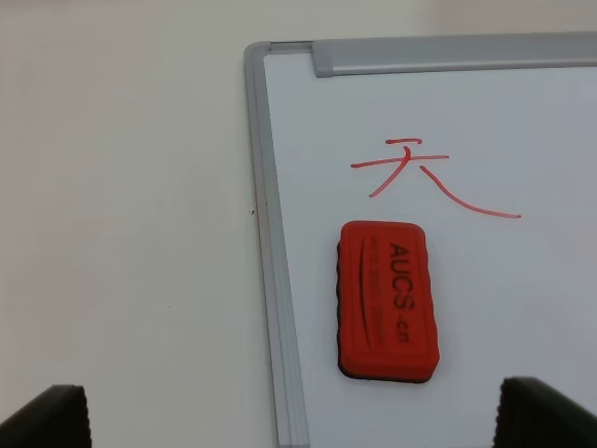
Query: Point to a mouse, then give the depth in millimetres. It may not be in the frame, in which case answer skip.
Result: skip
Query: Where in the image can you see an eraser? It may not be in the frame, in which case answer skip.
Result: (388, 300)
